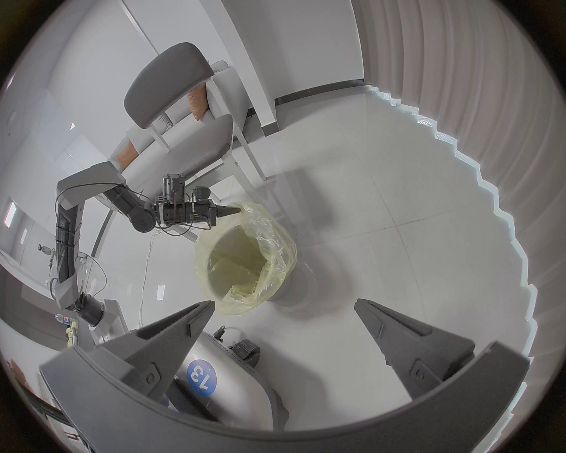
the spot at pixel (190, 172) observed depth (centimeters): 34.8
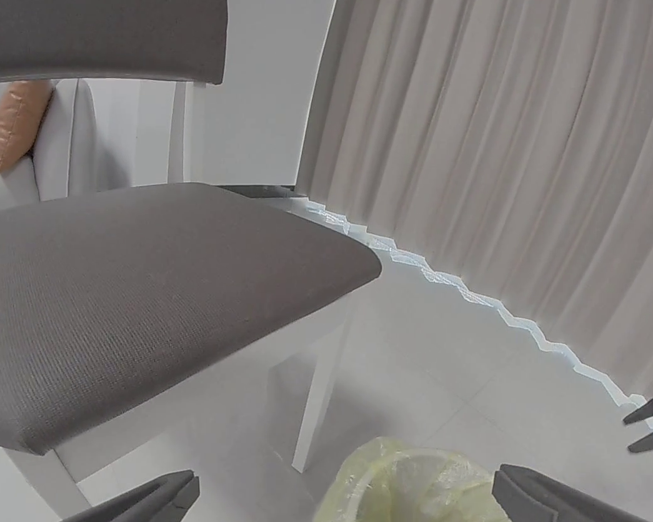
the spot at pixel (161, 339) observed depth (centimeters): 17.3
